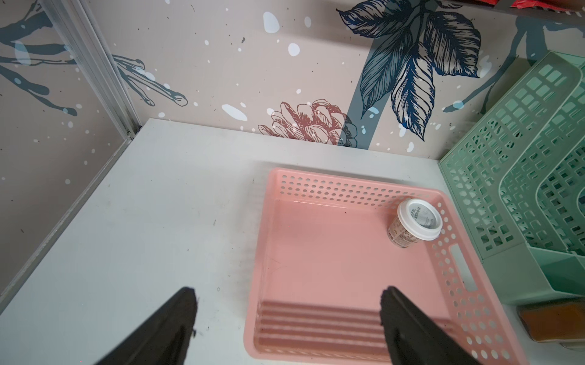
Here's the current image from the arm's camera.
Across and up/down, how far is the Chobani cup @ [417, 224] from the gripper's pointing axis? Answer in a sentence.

Shift 0.214m to the right and 0.132m down.

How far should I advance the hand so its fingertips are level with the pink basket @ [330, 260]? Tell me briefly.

0.204m in the pointing direction.

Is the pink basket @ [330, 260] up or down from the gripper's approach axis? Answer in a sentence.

It's down.

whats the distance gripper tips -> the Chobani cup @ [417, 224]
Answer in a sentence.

The Chobani cup @ [417, 224] is 0.327m away.

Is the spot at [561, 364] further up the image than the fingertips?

No.

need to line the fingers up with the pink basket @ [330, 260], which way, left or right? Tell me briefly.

My answer: right.

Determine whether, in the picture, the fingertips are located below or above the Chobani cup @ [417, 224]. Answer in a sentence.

In the picture, the fingertips are below the Chobani cup @ [417, 224].

